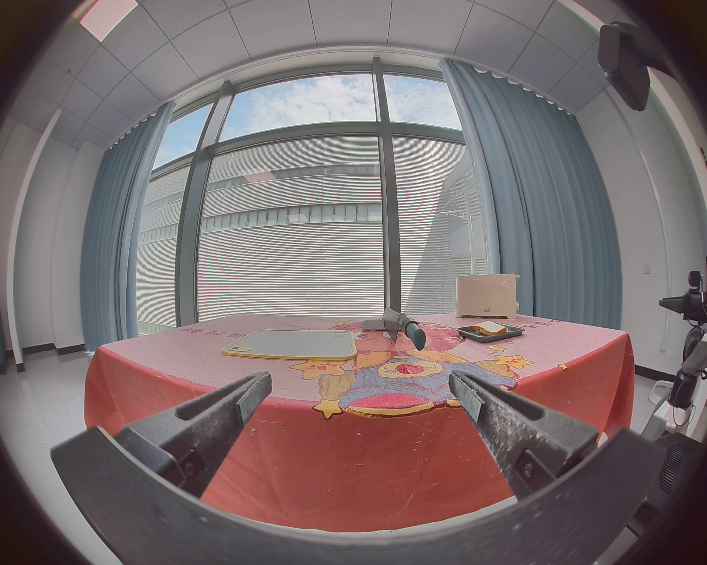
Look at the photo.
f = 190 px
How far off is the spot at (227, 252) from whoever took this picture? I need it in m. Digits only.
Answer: 1.191
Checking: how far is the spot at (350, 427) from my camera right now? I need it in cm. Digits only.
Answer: 16.8
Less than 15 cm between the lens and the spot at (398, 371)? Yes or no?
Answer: no
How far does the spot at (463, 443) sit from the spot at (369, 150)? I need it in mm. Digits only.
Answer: 1452
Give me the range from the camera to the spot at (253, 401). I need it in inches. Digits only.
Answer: 3.1
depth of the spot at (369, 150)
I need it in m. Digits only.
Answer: 1.135
